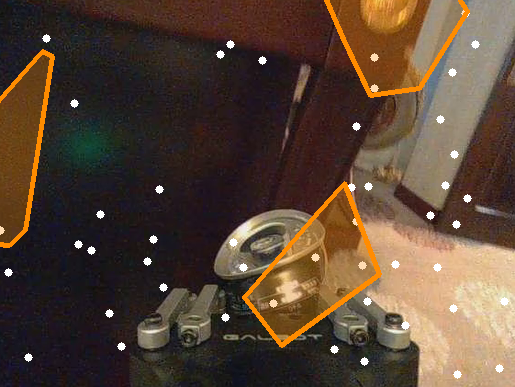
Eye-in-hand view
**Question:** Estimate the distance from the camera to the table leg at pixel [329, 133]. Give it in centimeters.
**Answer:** 34 centimetres

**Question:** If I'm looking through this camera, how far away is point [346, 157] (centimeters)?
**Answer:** 36 centimetres

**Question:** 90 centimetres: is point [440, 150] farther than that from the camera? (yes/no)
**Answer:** Yes

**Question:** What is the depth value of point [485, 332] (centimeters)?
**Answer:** 115 centimetres

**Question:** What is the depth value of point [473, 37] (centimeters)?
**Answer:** 195 centimetres

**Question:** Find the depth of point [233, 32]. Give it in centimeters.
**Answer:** 27 centimetres

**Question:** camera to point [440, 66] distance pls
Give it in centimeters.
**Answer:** 258 centimetres

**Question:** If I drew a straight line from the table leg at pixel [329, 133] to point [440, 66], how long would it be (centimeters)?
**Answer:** 269 centimetres

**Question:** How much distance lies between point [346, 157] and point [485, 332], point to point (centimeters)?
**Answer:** 113 centimetres

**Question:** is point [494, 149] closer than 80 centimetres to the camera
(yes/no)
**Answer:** No

